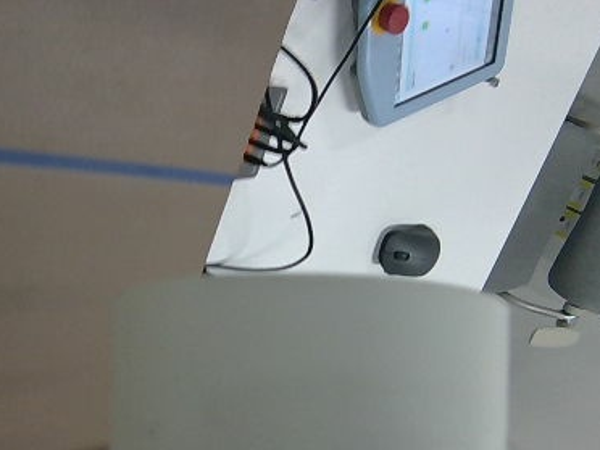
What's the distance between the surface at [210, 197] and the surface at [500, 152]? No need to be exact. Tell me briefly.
The distance of the surface at [210, 197] from the surface at [500, 152] is about 59 cm.

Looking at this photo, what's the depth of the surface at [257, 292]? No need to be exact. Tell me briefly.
From the lens, the surface at [257, 292] is about 11 cm away.

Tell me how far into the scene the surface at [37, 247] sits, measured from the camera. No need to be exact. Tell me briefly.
Relative to the camera, the surface at [37, 247] sits at a depth of 48 cm.

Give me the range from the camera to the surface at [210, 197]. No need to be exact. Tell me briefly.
The depth of the surface at [210, 197] is 56 cm.

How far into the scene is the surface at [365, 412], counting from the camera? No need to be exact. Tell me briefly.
The depth of the surface at [365, 412] is 11 cm.

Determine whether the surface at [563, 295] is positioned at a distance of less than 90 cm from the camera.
no

